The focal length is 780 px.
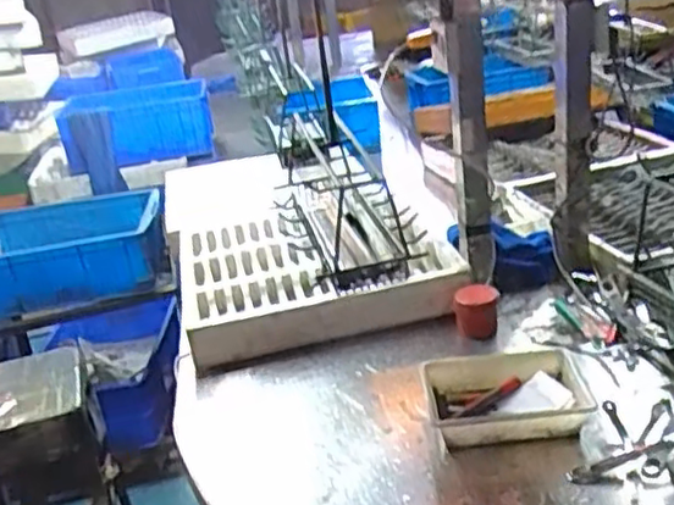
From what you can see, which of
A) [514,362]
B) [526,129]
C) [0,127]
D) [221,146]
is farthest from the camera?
[221,146]

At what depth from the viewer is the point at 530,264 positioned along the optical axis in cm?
155.5

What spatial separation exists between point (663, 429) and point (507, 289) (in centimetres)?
56.1

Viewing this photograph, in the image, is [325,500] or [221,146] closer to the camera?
[325,500]

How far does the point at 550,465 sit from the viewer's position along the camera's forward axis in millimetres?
1057

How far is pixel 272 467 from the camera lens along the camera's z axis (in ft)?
3.73

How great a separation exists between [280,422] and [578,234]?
718 mm

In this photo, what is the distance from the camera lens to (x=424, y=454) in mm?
1129

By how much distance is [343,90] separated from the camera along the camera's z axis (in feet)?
8.53

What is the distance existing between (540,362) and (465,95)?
33.09 inches

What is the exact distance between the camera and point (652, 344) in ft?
4.16

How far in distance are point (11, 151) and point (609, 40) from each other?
191.6 centimetres

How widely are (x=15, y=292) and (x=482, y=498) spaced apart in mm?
1232

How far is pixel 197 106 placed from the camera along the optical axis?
8.616ft

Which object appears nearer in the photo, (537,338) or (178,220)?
(537,338)

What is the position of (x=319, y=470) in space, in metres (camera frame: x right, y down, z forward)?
(-0.025, 0.312, 1.112)

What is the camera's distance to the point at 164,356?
2188mm

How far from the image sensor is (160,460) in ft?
6.75

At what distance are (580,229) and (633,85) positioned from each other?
0.35 meters

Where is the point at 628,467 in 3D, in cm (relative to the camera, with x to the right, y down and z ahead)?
(39.0, 28.8, 102.2)

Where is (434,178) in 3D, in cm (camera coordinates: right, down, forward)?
(28.5, -21.7, 228.4)

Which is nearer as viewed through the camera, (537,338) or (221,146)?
(537,338)

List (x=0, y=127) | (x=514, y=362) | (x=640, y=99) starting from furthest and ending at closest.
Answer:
(x=0, y=127) → (x=640, y=99) → (x=514, y=362)
